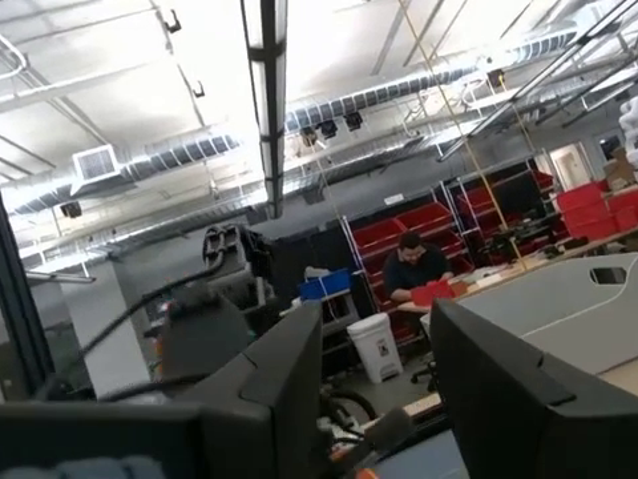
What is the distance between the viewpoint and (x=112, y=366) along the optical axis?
4.552 m

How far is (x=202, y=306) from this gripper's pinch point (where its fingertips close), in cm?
20.4

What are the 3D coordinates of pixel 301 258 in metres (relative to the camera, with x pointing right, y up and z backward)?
(-0.176, -0.195, -4.353)

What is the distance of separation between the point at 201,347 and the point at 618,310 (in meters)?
0.348

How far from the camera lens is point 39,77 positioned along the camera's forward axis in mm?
2732

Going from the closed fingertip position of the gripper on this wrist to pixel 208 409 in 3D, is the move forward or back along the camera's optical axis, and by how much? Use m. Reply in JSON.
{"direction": "back", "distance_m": 0.072}

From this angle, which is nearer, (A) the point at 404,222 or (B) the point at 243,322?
(B) the point at 243,322

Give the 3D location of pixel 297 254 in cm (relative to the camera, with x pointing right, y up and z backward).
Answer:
(-21.8, -15.5, -437.7)

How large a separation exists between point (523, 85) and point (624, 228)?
2.540 metres

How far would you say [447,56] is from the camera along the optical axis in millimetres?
3945

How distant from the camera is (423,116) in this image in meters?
4.636

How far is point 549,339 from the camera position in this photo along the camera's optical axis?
355mm

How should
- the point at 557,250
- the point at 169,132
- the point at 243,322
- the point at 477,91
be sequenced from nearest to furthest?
the point at 243,322 → the point at 557,250 → the point at 169,132 → the point at 477,91

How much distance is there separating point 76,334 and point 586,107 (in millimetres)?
6098

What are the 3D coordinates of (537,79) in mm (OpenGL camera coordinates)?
(2278, 1668, -4361)

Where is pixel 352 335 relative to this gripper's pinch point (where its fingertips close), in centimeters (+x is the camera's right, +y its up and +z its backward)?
(29.0, -83.7, -369.5)

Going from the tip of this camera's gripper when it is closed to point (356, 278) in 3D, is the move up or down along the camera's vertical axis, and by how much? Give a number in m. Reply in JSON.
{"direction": "down", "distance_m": 0.359}

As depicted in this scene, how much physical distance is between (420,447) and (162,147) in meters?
3.492

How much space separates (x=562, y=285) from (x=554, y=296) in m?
0.015

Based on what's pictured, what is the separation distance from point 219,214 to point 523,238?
9.937ft

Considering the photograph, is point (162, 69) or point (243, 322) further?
point (162, 69)

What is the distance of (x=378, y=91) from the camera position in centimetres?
383.1

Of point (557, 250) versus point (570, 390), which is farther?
point (557, 250)

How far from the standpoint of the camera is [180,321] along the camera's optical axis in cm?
28.5

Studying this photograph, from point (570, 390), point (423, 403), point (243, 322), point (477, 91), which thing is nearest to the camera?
point (570, 390)

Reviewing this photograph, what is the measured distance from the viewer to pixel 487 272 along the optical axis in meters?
2.687

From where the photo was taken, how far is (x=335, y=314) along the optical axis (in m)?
4.123
